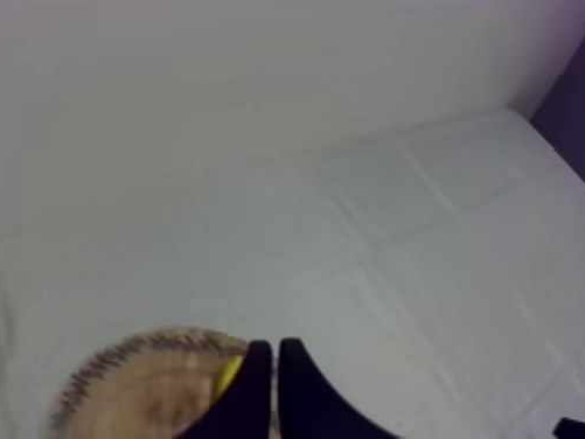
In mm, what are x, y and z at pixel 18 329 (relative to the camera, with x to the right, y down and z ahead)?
(-276, 112, 385)

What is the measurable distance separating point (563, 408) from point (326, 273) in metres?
0.379

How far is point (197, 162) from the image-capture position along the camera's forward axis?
0.534 m

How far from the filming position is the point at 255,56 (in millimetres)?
459

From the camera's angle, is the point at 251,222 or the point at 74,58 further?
the point at 251,222

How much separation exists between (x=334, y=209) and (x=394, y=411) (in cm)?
26.5

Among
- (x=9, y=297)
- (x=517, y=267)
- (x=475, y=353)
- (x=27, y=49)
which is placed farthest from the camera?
(x=517, y=267)

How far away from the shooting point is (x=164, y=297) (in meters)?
0.451

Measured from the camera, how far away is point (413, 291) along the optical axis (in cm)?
54.2

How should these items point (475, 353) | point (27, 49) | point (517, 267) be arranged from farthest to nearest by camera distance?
point (517, 267) → point (475, 353) → point (27, 49)

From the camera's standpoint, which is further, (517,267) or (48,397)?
(517,267)

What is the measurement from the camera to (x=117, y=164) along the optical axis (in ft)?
1.521

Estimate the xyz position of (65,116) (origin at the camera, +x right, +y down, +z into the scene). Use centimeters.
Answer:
(-21.4, -9.9, 38.3)

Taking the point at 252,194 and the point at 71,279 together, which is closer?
the point at 71,279

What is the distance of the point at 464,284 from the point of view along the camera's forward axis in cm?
56.8

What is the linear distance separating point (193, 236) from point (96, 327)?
0.153 meters

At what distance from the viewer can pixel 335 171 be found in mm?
627

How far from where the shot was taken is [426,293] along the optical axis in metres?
0.544

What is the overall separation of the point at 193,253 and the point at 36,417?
0.802 ft

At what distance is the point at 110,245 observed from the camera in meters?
0.469

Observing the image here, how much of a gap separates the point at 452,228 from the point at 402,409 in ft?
0.933

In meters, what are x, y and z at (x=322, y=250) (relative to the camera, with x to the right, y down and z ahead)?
(0.036, 0.037, 0.542)

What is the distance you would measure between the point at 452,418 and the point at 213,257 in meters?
0.328
